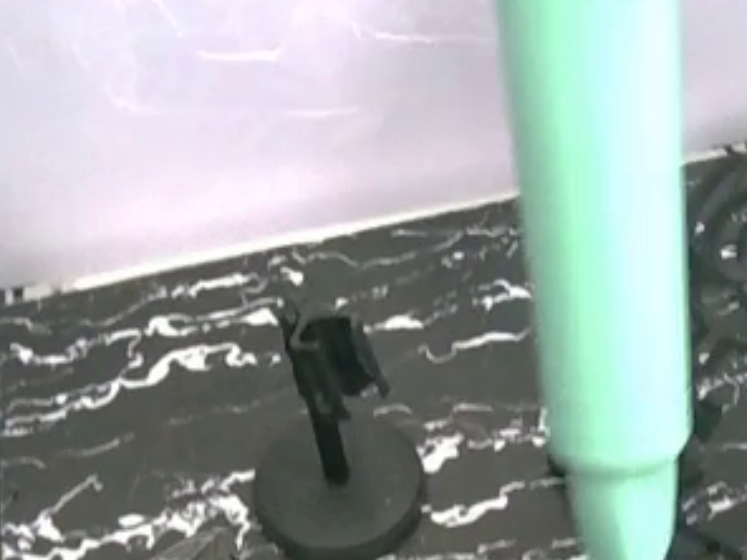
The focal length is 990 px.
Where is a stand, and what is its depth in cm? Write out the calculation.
Position in the image: (339, 503)
Edge pixels: (283, 434), (418, 454)
Apparent size = √((418 − 283)² + (454 − 434)²) = 136 px
Actual size ≈ 9.4 cm
Distance from the camera = focal length × actual size / apparent size = 990 × 9.4 / 136 = 68.4 cm
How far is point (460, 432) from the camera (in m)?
0.70
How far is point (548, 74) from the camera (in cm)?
17.7
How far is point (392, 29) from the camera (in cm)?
75.1
